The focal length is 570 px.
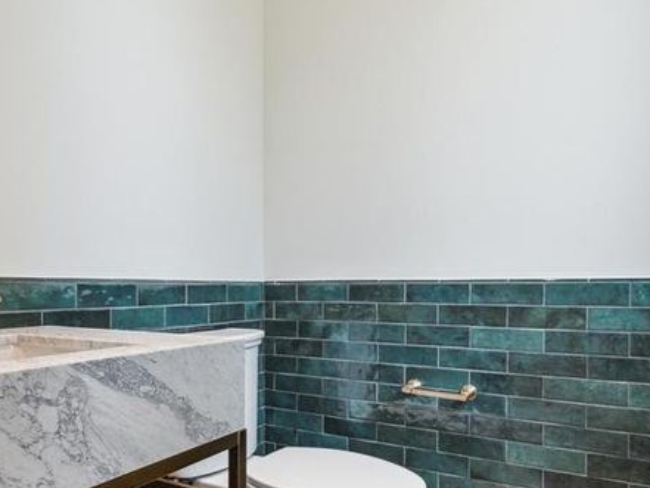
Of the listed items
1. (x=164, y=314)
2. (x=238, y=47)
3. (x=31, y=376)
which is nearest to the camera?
(x=31, y=376)

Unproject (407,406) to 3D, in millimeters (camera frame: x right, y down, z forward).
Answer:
(275, 561, 1950)

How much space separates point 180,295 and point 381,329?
71 cm

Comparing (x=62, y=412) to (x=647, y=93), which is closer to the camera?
(x=62, y=412)

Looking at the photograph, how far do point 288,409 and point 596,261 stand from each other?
1154 millimetres

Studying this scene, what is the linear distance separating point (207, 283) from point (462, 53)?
1.12 metres

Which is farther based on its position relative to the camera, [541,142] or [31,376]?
[541,142]

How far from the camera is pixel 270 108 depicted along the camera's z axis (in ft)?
7.43

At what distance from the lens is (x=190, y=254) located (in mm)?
1847

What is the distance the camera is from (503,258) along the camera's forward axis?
1.87m

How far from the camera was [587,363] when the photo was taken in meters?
1.73

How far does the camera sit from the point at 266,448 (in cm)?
212

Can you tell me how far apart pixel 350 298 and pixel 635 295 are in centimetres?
87

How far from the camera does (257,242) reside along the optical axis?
2.20 m

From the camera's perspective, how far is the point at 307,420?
2.09 m

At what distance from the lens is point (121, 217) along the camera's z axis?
1586 millimetres

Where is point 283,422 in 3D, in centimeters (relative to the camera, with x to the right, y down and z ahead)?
(-16, 69, 213)

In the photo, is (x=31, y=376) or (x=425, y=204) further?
(x=425, y=204)

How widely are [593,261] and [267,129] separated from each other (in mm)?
1239

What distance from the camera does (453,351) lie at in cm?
190

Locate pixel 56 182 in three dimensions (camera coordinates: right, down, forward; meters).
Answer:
(-0.68, -0.15, 1.40)

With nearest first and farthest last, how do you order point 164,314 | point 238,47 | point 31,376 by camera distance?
point 31,376 → point 164,314 → point 238,47

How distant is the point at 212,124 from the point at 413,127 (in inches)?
27.0
